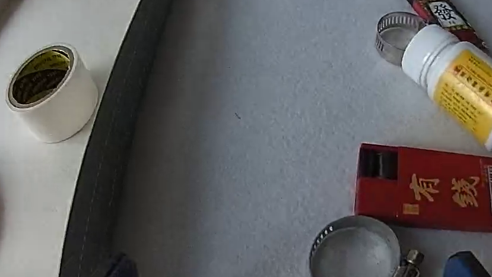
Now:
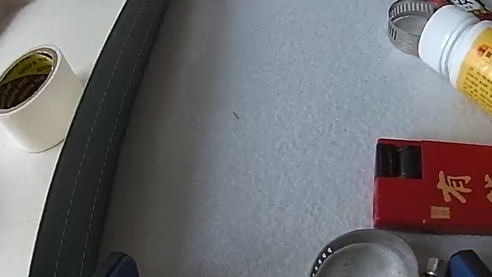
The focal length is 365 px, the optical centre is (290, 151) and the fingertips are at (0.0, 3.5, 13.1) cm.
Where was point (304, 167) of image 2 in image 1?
[296, 165]
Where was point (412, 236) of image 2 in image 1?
[387, 227]
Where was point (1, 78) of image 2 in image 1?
[17, 73]
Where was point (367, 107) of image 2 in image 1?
[353, 113]
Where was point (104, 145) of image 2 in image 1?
[120, 141]
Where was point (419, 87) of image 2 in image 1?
[400, 96]
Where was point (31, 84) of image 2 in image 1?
[44, 78]
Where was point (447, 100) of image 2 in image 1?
[424, 110]
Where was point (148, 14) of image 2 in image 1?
[156, 16]
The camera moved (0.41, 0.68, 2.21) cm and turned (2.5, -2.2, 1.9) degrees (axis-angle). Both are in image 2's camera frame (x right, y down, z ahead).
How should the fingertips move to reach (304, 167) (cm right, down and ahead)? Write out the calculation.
In image 1: (296, 165)
Lens distortion: small
With the camera's turn undone = (296, 165) rotated by (-2.5, 2.2, -1.9) degrees = (311, 181)
Disparity in y = 181 - 167 = 14 px
Pixels from centre = 181 - 151 = 30 px
Depth = (focal length * move down - pixels from centre * move ahead) / disparity = (365 * 0.68 - 30 * 2.21) / 14 = (248.2 - 66.3) / 14 = 181.9 / 14 = 13.0 cm
Right of the camera = (x - centre x) * depth / focal length = (304 - 290) * 13.0 / 365 = 0.5 cm
Down from the camera = (y - centre y) * depth / focal length = (167 - 151) * 13.0 / 365 = 0.6 cm
Offset = (right, down, depth) - fingertips = (0.5, 0.6, 13.0) - (0.0, 3.5, 13.1) = (0.5, -2.9, -0.1) cm
Would the fingertips close on that exact spot? no
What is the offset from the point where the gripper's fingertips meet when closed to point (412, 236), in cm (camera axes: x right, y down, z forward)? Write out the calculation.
In image 1: (387, 227)
Lens distortion: small
With the camera's turn undone = (387, 227) rotated by (-2.5, 2.2, -1.9) degrees = (406, 241)
Disparity in x = 406 - 412 = -6 px, too small to triangulate
Depth: about 11.9 cm
Right of the camera: about 4.2 cm
Down from the camera: about 3.0 cm
Offset = (right, down, depth) - fingertips = (4.2, 3.0, 11.9) - (0.0, 3.5, 13.1) = (4.2, -0.5, -1.2) cm
Would the fingertips close on that exact spot? maybe
